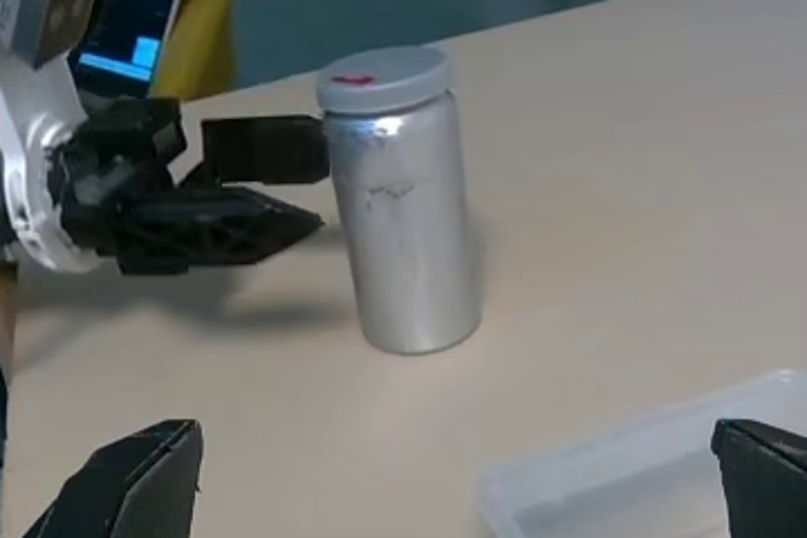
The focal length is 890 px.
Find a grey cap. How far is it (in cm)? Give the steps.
Pixel: (397, 77)
Opposite edges: (319, 93), (449, 67)
Size in the image = √((449 − 319)² + (93 − 67)²) = 133 px
True size ≈ 4.9 cm
Distance from the camera = focal length × true size ÷ size in the image = 890 × 4.9 ÷ 133 = 32.8 cm
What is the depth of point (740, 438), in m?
0.115
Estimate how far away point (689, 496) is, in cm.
26.9
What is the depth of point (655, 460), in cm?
26.7
